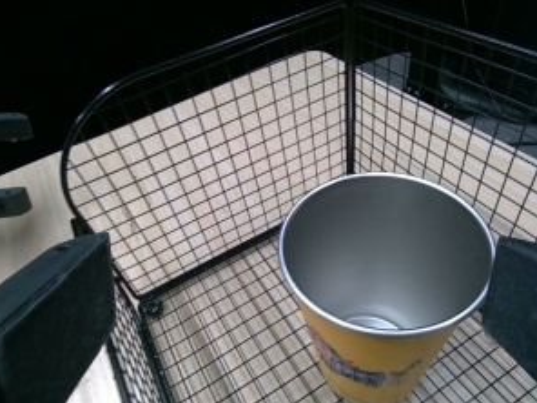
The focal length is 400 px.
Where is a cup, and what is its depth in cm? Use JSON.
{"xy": [385, 249], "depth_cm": 22.0}
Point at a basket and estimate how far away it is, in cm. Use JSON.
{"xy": [351, 120], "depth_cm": 29.5}
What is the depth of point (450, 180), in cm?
34.5
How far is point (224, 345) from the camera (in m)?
0.27
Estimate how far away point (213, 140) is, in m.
0.45
